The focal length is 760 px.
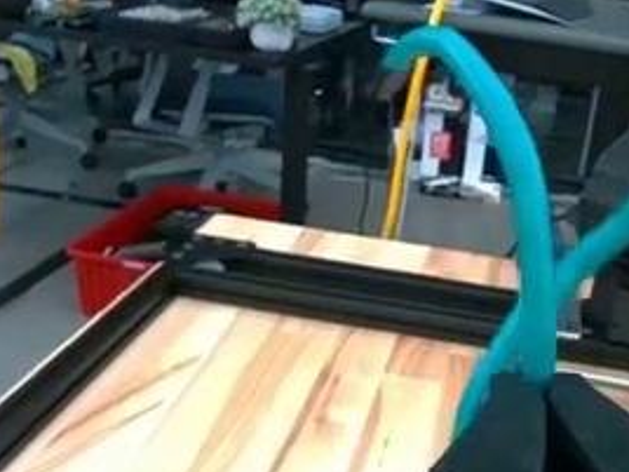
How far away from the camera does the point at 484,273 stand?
70.7 centimetres

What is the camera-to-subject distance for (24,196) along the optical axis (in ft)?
10.022

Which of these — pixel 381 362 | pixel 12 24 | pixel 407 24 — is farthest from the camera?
pixel 12 24

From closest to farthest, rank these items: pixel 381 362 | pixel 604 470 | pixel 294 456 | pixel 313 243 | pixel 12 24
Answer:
pixel 604 470 < pixel 294 456 < pixel 381 362 < pixel 313 243 < pixel 12 24

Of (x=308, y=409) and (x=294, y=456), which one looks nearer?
(x=294, y=456)

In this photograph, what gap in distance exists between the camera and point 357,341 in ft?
1.944

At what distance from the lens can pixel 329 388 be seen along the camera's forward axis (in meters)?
0.533

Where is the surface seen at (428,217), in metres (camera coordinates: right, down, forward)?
(0.473, -0.076, 3.098)

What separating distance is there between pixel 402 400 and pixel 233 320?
0.533ft

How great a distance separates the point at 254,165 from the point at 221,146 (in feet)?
0.467

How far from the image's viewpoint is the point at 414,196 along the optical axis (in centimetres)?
328.6

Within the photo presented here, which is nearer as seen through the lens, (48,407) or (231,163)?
(48,407)

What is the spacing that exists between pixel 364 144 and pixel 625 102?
2761 millimetres

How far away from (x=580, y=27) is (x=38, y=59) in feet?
9.006

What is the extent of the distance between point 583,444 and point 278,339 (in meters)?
0.524

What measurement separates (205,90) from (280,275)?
2.257 meters

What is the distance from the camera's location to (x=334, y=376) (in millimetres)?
546

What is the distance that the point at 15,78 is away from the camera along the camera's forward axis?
3264mm

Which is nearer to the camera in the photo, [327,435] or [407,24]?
[327,435]

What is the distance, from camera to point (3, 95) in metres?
3.339

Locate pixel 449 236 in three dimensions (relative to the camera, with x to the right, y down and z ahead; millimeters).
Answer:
(531, 1, 2931)

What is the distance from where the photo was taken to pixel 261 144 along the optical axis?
10.243ft

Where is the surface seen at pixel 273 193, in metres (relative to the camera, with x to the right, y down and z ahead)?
(-0.139, -0.153, 2.907)
